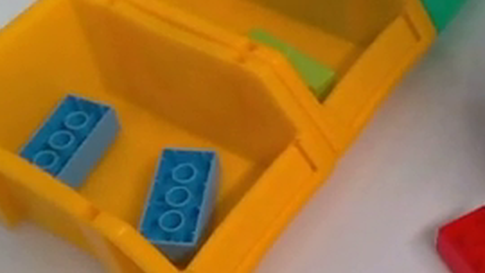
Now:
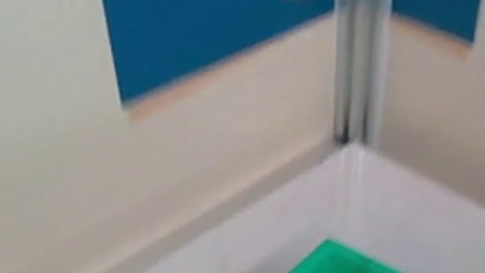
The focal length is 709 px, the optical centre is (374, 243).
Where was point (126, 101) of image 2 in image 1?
out of view
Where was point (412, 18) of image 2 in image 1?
out of view
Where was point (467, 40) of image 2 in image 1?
out of view
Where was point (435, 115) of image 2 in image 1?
out of view
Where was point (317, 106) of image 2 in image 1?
out of view
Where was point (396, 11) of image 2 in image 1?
out of view
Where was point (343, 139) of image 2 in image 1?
out of view
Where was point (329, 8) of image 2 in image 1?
out of view
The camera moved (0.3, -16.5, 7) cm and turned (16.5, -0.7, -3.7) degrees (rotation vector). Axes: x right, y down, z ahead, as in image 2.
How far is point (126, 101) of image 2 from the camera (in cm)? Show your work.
In image 1: out of view, so can't triangulate
Depth by eye ≈ 54.6 cm
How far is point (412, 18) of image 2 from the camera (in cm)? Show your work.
In image 1: out of view, so can't triangulate
Depth by eye ≈ 69.2 cm
